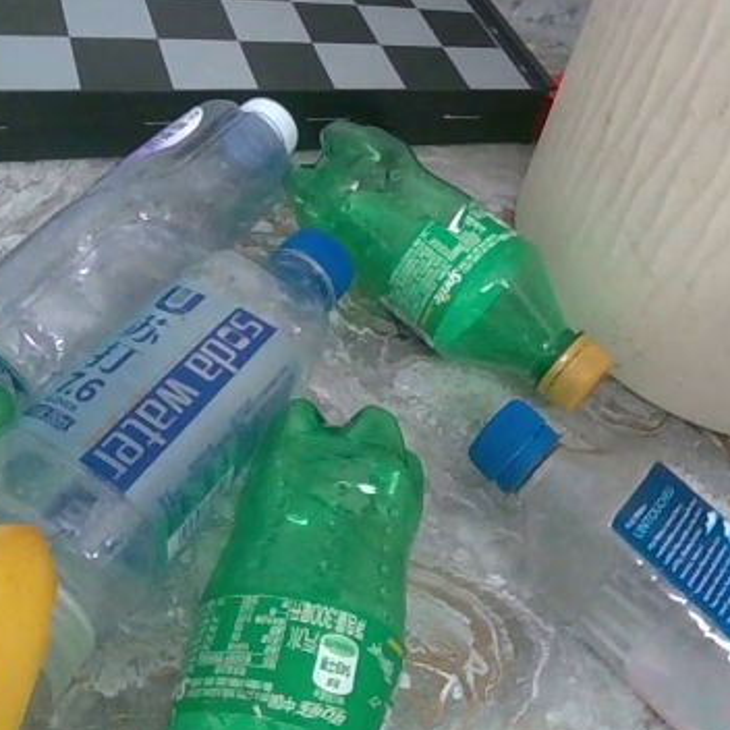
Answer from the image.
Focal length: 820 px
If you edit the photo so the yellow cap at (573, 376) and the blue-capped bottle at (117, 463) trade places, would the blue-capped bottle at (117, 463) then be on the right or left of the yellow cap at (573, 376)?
Right.
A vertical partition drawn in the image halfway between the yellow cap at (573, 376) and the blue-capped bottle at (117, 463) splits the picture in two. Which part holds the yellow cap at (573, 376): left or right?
Right.
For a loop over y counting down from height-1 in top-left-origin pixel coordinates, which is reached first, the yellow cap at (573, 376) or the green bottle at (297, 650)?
The green bottle.
